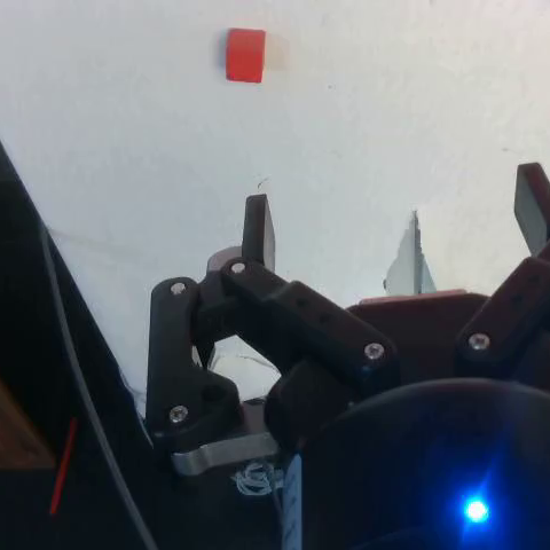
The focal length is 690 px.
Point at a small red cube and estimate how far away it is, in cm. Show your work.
Location: (246, 55)
Endpoints: (224, 54), (264, 56)
Apparent span = √((264 − 224)² + (56 − 54)²) = 40 px
Physical span ≈ 3.1 cm
Distance = focal length × physical span ÷ apparent span = 690 × 3.1 ÷ 40 = 53.5 cm
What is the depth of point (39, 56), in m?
0.572
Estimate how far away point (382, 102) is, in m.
0.596
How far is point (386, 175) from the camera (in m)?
0.655
